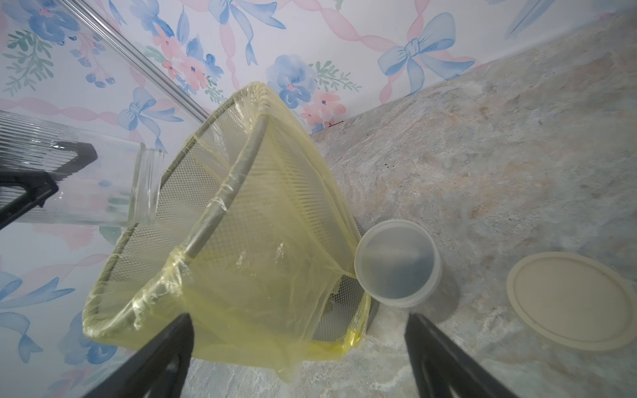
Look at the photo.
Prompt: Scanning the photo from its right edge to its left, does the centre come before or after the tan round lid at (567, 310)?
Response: After.

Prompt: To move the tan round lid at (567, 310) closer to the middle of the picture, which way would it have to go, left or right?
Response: Left.

